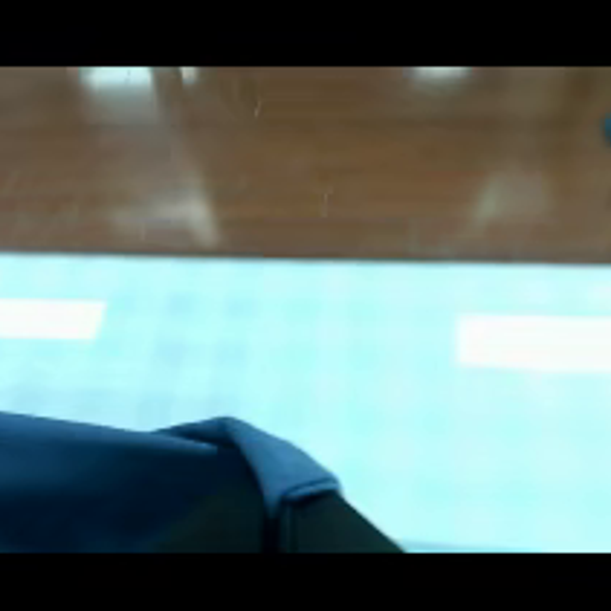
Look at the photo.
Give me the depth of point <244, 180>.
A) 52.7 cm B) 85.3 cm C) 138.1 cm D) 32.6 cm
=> B
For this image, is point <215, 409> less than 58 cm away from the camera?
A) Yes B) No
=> B
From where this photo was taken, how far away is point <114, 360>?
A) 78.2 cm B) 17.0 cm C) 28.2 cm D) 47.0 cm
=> A
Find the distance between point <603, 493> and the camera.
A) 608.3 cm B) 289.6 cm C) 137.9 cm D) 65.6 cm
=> D
